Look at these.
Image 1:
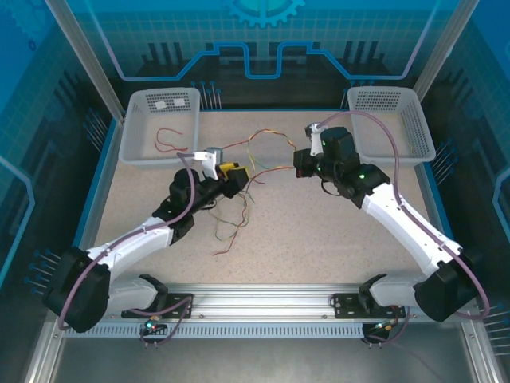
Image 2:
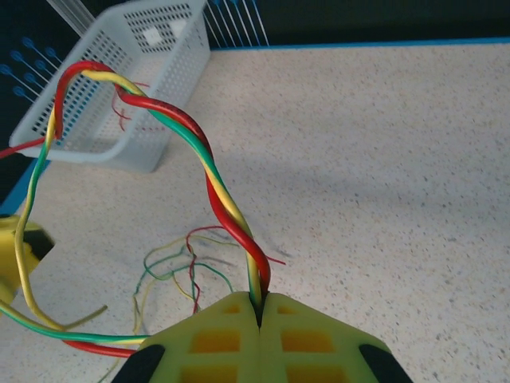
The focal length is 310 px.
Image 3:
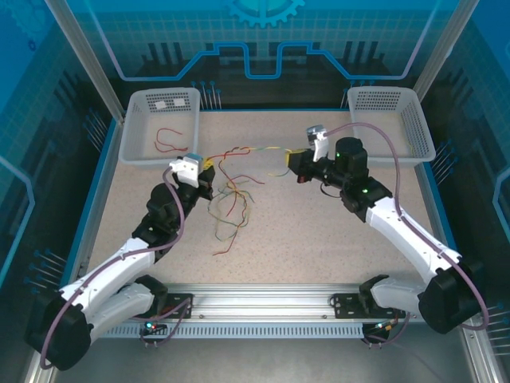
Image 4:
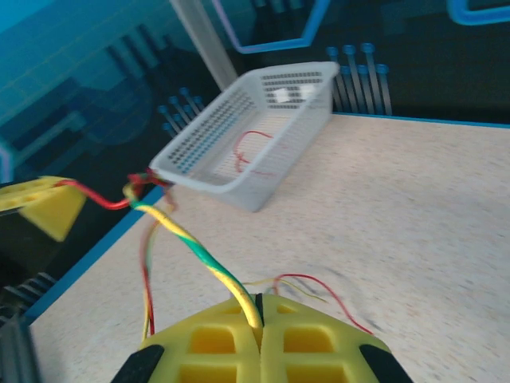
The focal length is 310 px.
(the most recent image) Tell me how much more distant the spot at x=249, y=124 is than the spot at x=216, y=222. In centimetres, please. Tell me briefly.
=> About 17.3 cm.
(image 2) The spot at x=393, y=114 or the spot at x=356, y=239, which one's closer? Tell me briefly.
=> The spot at x=356, y=239, by the look of it.
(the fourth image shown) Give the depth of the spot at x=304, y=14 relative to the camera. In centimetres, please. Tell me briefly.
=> About 55.9 cm.
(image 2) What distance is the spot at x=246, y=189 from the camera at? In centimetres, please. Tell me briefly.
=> 43.2 cm, roughly.
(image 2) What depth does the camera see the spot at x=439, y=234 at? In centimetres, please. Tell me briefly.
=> Looks like 32.2 cm.
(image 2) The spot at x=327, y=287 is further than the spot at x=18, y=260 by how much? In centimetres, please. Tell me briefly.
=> by 15.4 cm
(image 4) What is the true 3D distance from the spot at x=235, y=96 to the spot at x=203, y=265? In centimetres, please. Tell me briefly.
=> About 40.5 cm.
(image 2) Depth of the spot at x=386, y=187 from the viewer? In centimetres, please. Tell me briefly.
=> 36.4 cm from the camera.
